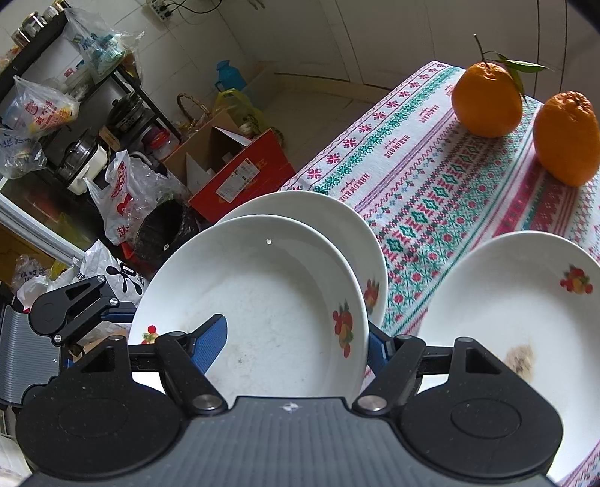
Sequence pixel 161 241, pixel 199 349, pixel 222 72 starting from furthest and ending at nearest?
1. pixel 222 72
2. pixel 161 241
3. pixel 199 349

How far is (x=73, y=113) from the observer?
0.71m

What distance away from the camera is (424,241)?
8.16 inches

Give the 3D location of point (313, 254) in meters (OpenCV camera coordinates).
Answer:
(0.012, -0.001, 0.153)

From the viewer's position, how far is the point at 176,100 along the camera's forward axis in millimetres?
1291

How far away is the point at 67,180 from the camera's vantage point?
895 mm

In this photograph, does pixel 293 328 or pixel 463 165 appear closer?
pixel 293 328

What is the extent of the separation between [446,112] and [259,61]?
156.8 centimetres

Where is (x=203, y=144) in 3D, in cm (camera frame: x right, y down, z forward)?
(-31.3, -40.5, 91.2)

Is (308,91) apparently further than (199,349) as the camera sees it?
Yes

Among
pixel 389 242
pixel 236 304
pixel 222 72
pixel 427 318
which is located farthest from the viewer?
pixel 222 72

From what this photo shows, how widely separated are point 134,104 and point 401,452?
148.6cm

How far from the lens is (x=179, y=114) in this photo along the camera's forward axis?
1.34m

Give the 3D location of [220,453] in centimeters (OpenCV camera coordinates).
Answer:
(-1.3, 3.6, 4.1)

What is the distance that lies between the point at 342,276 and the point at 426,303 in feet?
0.31

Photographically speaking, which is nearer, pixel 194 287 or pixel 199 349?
pixel 199 349

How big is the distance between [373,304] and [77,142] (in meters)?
1.33

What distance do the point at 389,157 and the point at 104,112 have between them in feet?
4.95

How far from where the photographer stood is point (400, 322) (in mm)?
188

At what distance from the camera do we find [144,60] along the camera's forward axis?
3.460 feet

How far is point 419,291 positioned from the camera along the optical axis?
0.631 feet

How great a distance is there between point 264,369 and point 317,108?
1.39 m

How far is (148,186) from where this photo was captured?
0.98 metres
